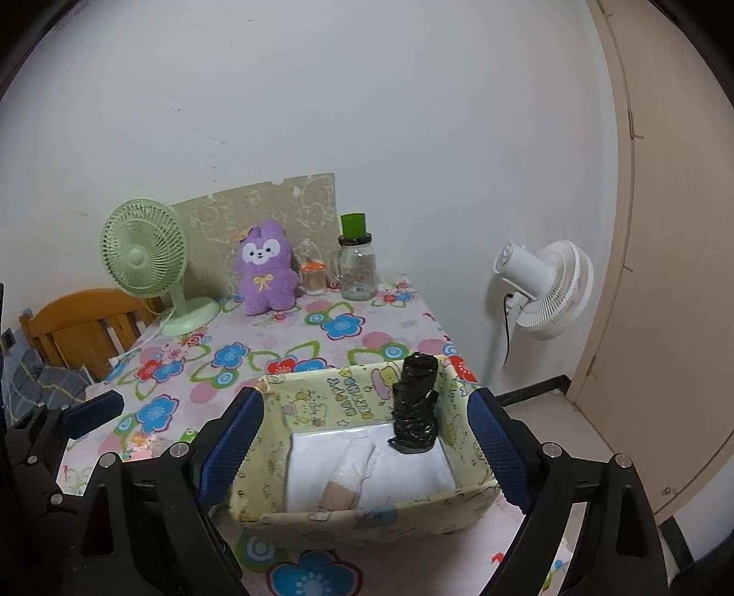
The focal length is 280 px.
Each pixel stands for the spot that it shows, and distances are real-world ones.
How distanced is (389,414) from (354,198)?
0.537 metres

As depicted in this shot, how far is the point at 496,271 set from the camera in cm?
68.1

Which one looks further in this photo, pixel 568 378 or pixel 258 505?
pixel 568 378

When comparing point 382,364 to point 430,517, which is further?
point 382,364

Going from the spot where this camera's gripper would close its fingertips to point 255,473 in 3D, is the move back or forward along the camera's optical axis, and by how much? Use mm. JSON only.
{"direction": "forward", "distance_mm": 61}

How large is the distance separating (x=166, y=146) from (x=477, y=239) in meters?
0.901

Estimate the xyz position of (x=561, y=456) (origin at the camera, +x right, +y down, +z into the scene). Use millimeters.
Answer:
(58, 42, 60)

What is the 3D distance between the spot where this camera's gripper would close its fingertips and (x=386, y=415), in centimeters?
18.9

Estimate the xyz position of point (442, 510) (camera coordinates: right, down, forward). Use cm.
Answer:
(5.2, 13.1, 15.1)

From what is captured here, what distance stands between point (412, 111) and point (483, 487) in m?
0.745

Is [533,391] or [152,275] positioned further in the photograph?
[533,391]

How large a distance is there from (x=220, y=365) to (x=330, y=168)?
0.504 metres

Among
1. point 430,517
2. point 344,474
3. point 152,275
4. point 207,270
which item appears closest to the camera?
point 430,517

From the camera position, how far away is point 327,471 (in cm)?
26.1

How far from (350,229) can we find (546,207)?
2.126 ft

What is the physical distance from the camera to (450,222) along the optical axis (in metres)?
0.717

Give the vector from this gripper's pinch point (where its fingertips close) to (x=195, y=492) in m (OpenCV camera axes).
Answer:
(-0.046, 0.011, -0.075)

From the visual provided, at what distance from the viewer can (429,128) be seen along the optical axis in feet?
1.931

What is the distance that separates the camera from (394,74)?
50.8 centimetres

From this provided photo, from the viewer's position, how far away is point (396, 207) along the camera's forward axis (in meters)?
0.682

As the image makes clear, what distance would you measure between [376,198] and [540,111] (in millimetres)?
610

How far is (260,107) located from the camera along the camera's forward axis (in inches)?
20.05

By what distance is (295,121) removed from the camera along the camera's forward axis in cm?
54.4

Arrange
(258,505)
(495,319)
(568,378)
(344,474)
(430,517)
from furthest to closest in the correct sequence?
(568,378) → (495,319) → (344,474) → (258,505) → (430,517)

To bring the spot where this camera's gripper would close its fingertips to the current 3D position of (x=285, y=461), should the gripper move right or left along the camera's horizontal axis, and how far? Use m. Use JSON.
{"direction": "left", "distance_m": 0.085}

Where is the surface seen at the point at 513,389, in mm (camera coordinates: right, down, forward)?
(668, 337, 1114)

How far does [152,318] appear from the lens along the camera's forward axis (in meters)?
0.659
